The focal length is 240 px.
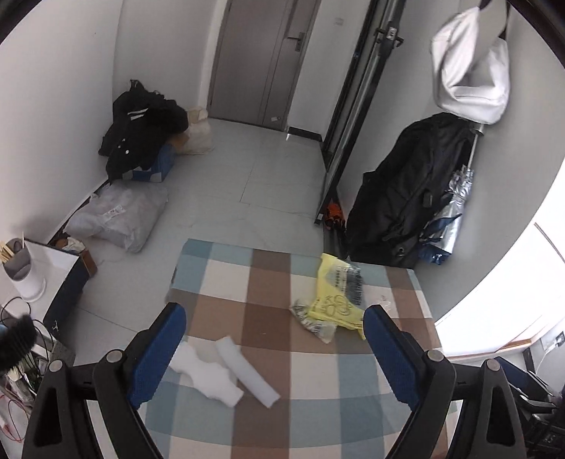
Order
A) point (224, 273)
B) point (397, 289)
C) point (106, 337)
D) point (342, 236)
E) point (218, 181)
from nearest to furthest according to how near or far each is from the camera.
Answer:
point (224, 273) → point (397, 289) → point (106, 337) → point (342, 236) → point (218, 181)

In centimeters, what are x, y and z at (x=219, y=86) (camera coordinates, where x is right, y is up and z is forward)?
(-62.0, 148.1, 204.1)

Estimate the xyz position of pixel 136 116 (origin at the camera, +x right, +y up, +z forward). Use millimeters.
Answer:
(-661, 533, 840)

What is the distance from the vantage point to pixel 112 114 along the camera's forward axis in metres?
0.848

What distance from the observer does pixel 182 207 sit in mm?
1070

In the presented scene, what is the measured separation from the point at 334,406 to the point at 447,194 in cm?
45.3

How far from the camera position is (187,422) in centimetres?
16.9

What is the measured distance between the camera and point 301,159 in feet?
6.036

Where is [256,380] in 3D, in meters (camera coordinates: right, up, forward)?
(-0.027, -0.166, 0.220)

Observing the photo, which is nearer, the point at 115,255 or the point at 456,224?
the point at 456,224

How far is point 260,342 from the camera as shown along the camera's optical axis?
0.268 metres

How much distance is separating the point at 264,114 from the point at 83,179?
6.246ft

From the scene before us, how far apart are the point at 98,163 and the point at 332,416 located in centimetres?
128.5

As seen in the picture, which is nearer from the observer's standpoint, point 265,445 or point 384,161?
point 265,445

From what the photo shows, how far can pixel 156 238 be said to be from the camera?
0.882 m

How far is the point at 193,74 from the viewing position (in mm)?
1690

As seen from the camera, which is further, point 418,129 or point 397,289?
point 418,129

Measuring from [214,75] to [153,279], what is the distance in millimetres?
2147

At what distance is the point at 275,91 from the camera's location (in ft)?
6.839

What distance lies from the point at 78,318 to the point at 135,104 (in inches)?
39.04

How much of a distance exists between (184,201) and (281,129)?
1.616 meters

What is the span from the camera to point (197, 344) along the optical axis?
9.58 inches

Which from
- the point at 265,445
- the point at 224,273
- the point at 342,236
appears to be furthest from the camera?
the point at 342,236
